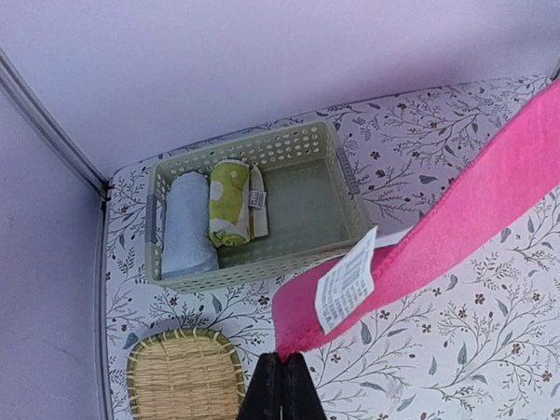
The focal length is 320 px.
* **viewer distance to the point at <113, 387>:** 0.39 m
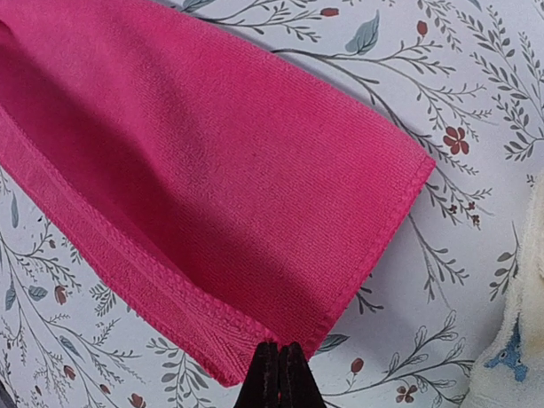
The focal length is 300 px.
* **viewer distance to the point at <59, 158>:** 0.15 m
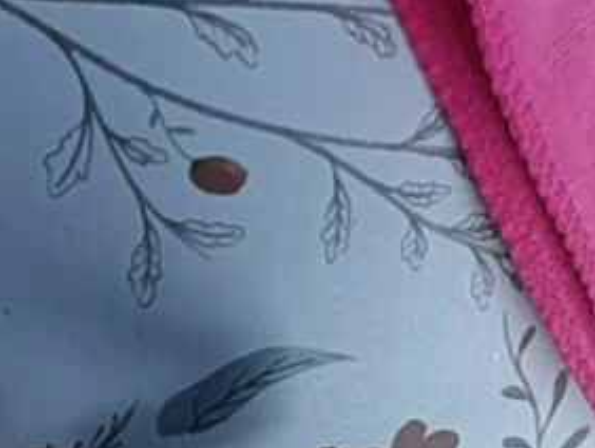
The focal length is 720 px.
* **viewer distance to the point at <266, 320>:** 0.11 m
